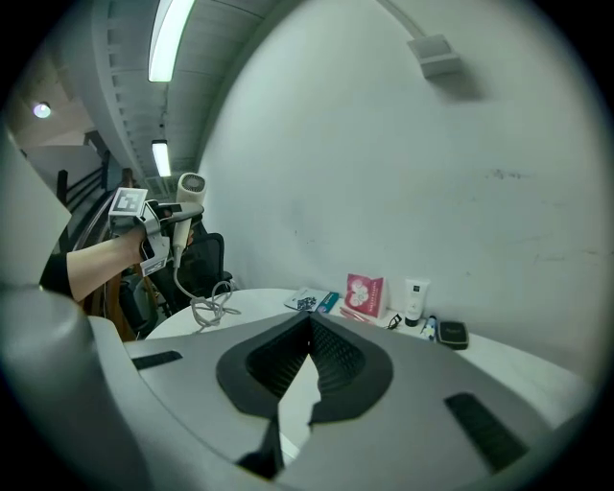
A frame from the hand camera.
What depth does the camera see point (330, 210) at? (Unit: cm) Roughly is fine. approx. 40 centimeters
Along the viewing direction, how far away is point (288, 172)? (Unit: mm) approx. 479 millimeters
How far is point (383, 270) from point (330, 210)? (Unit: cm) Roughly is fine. approx. 21 centimeters
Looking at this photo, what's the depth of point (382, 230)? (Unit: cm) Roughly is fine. approx. 31 centimeters
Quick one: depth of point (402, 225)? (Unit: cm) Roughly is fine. approx. 27 centimeters
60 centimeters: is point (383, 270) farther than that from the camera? no
